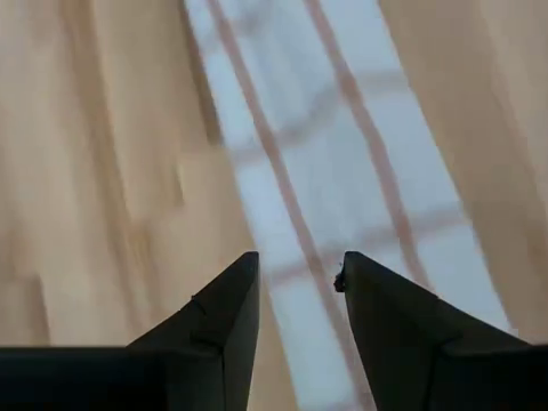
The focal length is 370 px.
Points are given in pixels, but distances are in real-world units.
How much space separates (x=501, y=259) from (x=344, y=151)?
0.09 meters

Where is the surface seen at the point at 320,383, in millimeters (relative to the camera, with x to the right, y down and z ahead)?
(25, 95, 197)

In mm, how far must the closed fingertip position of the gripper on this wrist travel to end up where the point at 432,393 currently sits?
53

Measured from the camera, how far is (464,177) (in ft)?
0.58

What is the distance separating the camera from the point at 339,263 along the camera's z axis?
0.20m

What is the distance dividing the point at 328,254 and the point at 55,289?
0.669ft

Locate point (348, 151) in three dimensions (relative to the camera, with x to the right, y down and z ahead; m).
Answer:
(0.039, -0.028, 0.192)

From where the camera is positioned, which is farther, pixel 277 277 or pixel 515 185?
pixel 277 277

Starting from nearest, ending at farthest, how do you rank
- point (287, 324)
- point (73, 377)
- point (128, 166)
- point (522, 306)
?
1. point (73, 377)
2. point (522, 306)
3. point (287, 324)
4. point (128, 166)

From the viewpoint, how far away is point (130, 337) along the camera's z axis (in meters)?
0.24

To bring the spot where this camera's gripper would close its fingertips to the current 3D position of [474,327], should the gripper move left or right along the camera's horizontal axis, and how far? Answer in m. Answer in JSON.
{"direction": "right", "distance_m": 0.026}

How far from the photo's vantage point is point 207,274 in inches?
8.77

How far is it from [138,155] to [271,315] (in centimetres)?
13.4

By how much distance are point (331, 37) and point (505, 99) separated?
89mm

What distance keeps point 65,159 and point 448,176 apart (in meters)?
0.25

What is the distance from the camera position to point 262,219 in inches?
8.31

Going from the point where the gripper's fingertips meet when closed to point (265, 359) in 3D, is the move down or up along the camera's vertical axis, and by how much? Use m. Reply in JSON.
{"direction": "down", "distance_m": 0.069}

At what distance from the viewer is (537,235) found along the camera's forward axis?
0.17 m

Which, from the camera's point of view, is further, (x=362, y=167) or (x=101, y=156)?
(x=101, y=156)

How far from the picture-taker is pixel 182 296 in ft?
0.75

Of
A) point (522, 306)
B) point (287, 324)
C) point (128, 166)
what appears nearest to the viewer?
point (522, 306)

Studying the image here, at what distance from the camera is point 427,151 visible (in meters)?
0.18

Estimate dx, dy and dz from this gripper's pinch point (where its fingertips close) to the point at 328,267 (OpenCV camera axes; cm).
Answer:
(2.0, 1.4, 8.9)

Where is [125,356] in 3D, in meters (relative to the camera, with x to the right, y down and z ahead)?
(-0.014, 0.014, 0.033)

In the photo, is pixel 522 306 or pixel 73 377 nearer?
pixel 73 377

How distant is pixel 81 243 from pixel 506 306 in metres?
0.26

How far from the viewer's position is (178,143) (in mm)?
232
